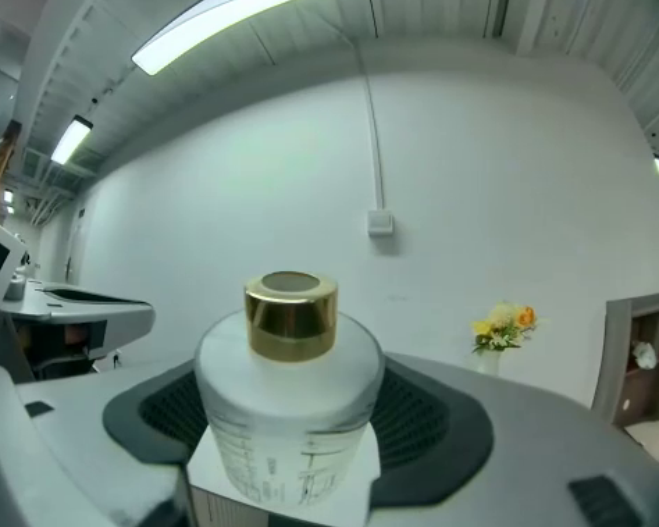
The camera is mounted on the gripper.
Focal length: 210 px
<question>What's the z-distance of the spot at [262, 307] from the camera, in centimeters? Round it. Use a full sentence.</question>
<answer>In camera coordinates, the spot at [262, 307] has a depth of 6 centimeters.</answer>
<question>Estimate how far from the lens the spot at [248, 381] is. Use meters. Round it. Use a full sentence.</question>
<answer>Measured from the camera, the spot at [248, 381] is 0.06 meters away.</answer>
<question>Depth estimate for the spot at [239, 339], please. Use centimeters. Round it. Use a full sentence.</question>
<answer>The depth of the spot at [239, 339] is 7 centimeters.</answer>
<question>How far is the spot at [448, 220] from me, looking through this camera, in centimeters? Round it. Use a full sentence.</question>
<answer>From where the picture was taken, the spot at [448, 220] is about 72 centimeters away.</answer>
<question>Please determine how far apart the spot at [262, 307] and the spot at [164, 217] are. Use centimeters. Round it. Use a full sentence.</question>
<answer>The spot at [262, 307] and the spot at [164, 217] are 144 centimeters apart.</answer>
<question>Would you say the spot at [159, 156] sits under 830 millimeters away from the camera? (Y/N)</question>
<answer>N</answer>
